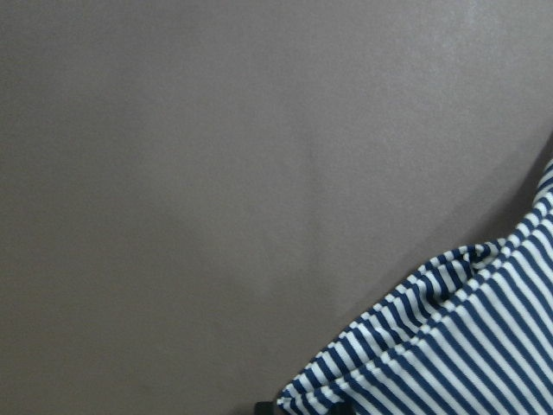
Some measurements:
Please tell me the depth of pixel (452, 254) as seen from the camera. Measure in millimetres.

about 166 mm

distance camera pixel (522, 55)
Measure in millimetres.

about 190 mm

I'd like to know the distance between pixel (539, 125) and pixel (522, 55). Measure in millimetres.

about 34 mm

How far from the camera would you say pixel (537, 98) is? Measure in millimetres.

about 189 mm

Find out if pixel (539, 125) is farther than 300 mm from the camera

no

How far is pixel (140, 245) from me, looking through this camera? Measure in millimetres.

about 158 mm

From this vantage point, how far off is pixel (244, 204)? Measure in millimetres.

about 165 mm

Give the depth of pixel (303, 178) relative to the camera. Measure in millimetres.

about 170 mm

